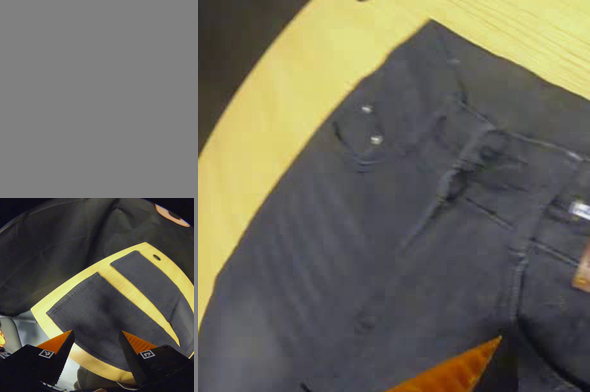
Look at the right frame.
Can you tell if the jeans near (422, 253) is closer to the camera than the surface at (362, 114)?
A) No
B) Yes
B
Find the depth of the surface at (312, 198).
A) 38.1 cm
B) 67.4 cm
A
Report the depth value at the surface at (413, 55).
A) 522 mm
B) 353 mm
B
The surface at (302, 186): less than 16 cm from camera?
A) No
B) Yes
A
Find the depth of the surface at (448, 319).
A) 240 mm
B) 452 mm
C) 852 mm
A
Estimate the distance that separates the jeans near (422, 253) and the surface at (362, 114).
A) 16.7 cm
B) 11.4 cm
A
